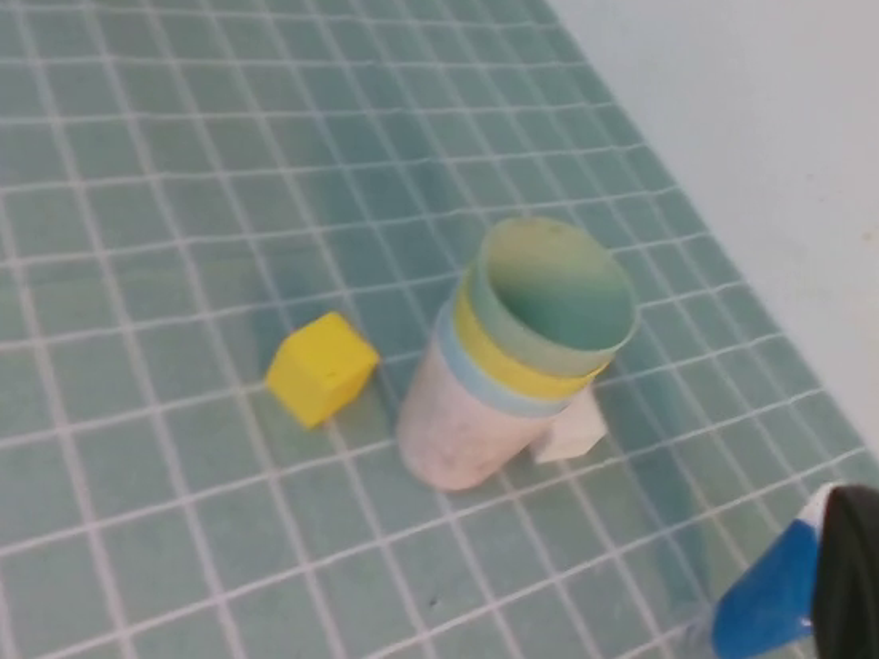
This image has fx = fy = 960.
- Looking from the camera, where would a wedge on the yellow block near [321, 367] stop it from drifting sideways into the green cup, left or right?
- right
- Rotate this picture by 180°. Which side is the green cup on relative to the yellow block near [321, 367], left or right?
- left
